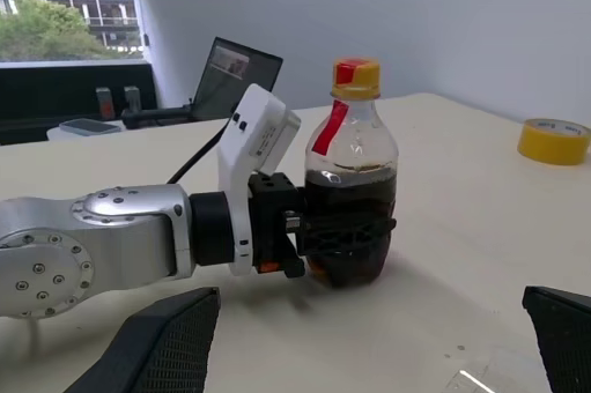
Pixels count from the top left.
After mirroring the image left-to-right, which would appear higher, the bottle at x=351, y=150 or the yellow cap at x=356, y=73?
the yellow cap

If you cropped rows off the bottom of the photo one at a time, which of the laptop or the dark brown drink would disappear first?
the dark brown drink

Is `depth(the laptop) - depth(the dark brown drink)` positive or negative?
positive

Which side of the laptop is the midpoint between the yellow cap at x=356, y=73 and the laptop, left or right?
right

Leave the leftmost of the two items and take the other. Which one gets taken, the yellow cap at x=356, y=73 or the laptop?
the yellow cap

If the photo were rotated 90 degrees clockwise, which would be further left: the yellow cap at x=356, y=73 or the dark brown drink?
the dark brown drink

